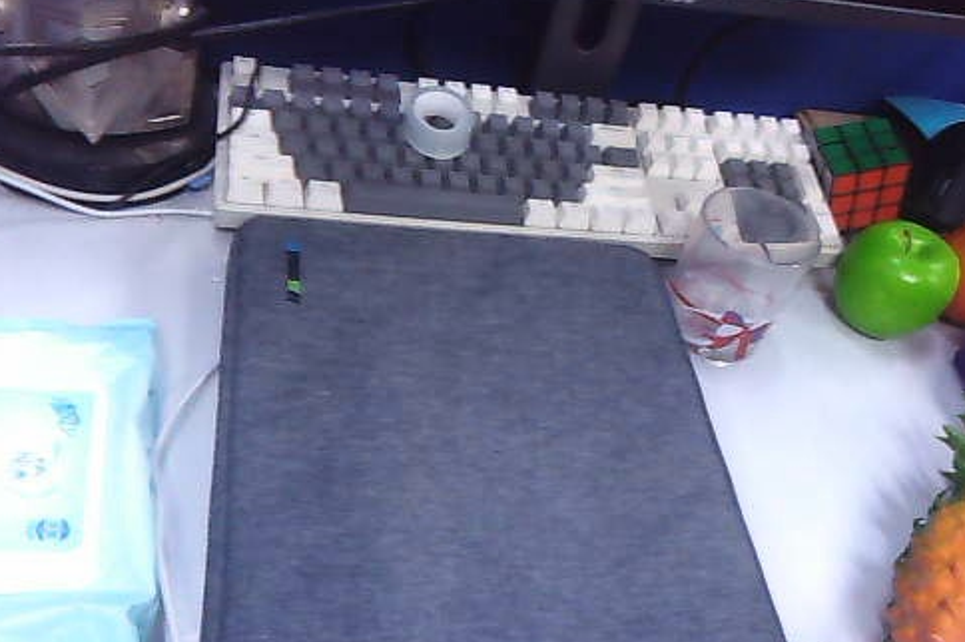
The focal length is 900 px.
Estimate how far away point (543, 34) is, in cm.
65.6
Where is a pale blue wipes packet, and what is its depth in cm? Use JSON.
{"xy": [8, 583], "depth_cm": 35.3}
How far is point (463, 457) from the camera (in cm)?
48.2
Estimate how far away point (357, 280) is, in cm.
54.0
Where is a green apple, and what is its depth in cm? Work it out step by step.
Location: (900, 270)
Endpoints: (869, 333), (923, 226)
Size in pixels = sqrt((923 - 869)^2 + (333 - 226)^2) = 120 px
Actual size ≈ 8.1 cm
Distance from the camera = focal length * actual size / size in pixels = 900 * 8.1 / 120 = 60.8 cm
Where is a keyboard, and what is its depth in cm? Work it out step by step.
Location: (314, 146)
Endpoints: (220, 141), (818, 182)
Size in pixels = sqrt((818 - 220)^2 + (182 - 141)^2) = 599 px
Actual size ≈ 43.1 cm
Distance from the camera = focal length * actual size / size in pixels = 900 * 43.1 / 599 = 64.8 cm
